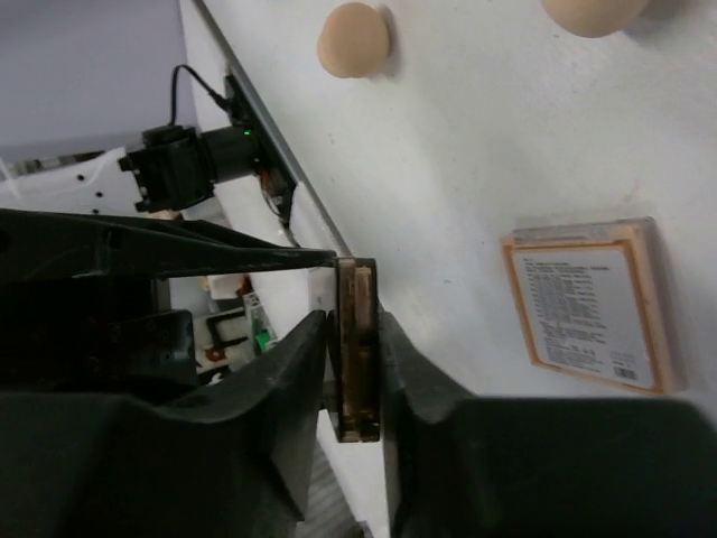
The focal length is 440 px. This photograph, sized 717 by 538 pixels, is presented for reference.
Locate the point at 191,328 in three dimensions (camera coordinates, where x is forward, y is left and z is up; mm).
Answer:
(215, 87, -31)

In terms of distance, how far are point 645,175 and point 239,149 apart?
1.456ft

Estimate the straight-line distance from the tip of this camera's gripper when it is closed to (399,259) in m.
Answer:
0.192

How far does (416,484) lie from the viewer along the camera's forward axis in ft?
0.194

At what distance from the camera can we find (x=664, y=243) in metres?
0.157

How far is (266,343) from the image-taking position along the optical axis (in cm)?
98.3

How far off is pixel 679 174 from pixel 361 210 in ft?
0.813

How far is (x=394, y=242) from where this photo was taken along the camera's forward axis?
335 mm

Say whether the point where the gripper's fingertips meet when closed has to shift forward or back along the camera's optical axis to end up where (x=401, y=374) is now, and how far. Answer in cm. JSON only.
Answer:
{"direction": "back", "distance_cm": 5.8}

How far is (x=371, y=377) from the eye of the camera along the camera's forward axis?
12.3 cm

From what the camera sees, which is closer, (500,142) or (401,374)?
(401,374)

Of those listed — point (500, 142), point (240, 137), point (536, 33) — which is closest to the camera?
point (536, 33)

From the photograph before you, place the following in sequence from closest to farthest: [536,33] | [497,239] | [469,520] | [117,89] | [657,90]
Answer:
[469,520] → [657,90] → [536,33] → [497,239] → [117,89]

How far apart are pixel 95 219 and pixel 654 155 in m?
0.194

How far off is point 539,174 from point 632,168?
0.138ft

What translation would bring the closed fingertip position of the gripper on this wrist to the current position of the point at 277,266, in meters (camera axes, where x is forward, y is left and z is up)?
(0.022, 0.029, 0.019)

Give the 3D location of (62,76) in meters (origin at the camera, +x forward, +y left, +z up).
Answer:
(0.648, 0.457, 0.282)

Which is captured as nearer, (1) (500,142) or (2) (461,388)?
(2) (461,388)

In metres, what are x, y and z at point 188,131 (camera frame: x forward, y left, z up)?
(0.478, 0.197, 0.147)

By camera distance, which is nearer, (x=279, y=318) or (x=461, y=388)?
(x=461, y=388)

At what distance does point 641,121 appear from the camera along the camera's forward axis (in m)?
0.150

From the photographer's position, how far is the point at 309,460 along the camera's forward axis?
0.390 feet

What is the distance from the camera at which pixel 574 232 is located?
7.07 inches

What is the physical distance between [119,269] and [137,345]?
0.164ft

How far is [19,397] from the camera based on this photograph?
0.034 m

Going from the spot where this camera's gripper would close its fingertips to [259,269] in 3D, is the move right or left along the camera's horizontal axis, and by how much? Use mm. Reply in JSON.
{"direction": "left", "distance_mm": 36}

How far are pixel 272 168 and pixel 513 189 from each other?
34.8 centimetres
